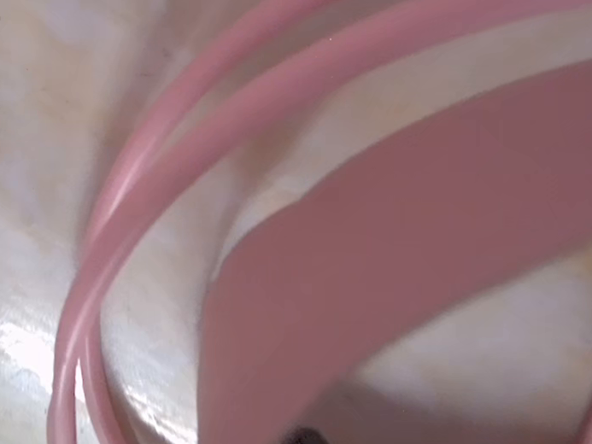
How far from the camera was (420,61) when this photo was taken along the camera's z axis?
0.404 feet

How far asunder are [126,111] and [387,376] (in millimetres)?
89

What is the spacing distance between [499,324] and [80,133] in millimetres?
107

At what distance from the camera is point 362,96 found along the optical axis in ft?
0.403

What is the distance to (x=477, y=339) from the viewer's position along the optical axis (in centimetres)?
15.8

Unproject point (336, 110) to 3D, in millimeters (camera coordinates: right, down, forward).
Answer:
(7, -22, 122)

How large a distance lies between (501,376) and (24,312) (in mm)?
116

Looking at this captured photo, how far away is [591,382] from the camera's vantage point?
173mm

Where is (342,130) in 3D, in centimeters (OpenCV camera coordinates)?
(0.8, -1.8, 12.5)

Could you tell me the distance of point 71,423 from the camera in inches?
4.85

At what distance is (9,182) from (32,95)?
0.73 inches

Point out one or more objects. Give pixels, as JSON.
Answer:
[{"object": "headband", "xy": [322, 277]}]

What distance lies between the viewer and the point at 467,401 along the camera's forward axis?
166 millimetres

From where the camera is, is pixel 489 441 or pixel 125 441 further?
pixel 489 441

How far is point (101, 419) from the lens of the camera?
0.444 ft

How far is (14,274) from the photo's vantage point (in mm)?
117

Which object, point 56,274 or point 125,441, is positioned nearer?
point 56,274
